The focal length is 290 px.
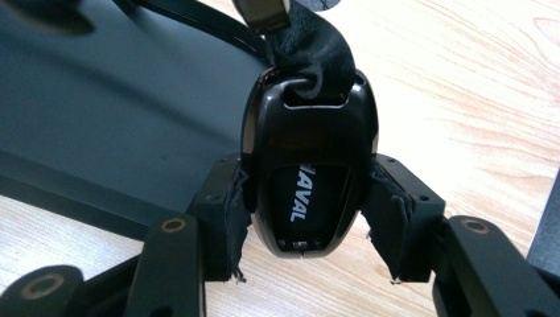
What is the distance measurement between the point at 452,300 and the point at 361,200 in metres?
0.04

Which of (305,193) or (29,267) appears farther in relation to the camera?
(29,267)

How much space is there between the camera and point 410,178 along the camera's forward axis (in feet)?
0.27

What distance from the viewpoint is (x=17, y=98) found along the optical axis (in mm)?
197

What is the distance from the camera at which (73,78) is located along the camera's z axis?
20.0 centimetres

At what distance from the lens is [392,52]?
8.86 inches

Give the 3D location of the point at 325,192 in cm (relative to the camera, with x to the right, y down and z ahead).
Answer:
(1.5, 1.1, 9.4)

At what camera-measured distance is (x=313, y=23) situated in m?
0.07

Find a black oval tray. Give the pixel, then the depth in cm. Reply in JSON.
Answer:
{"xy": [99, 99], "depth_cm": 20.2}

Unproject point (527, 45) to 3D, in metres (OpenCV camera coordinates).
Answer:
(0.206, -0.094, 0.237)

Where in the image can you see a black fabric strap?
(311, 45)

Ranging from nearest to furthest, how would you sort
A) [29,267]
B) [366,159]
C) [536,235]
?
[366,159] → [29,267] → [536,235]

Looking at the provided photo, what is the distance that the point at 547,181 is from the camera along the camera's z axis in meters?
0.24

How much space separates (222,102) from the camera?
8.28 inches

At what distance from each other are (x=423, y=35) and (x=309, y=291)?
21.9 cm

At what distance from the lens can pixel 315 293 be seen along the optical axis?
0.710 ft

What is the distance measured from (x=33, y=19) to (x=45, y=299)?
9.13 inches

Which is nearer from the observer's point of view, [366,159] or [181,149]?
[366,159]
